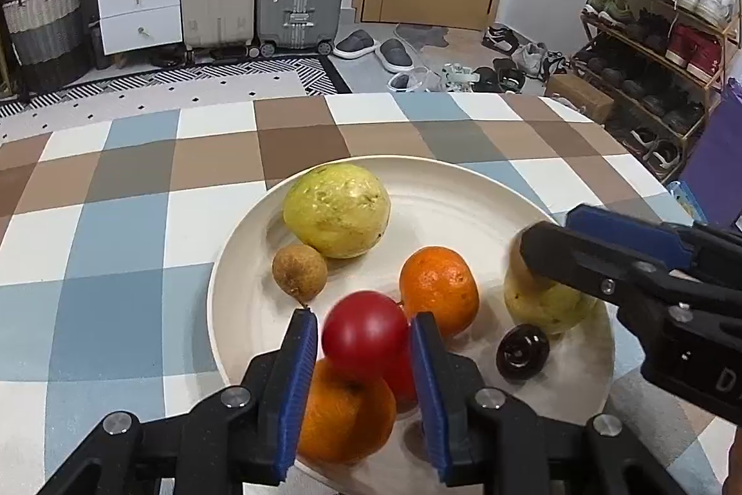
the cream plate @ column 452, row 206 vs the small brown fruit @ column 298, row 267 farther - the cream plate
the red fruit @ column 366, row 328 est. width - 3 cm
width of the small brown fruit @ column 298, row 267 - 3 cm
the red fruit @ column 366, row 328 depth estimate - 12 cm
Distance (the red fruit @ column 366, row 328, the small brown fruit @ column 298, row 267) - 8 cm
